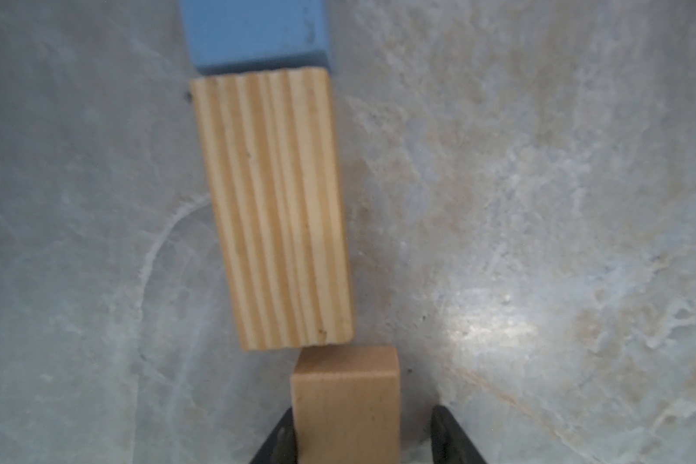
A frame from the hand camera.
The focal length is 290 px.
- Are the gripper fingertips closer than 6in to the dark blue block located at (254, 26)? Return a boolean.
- True
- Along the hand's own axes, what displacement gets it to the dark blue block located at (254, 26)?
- Left 0.9in; up 3.9in; forward 0.3in
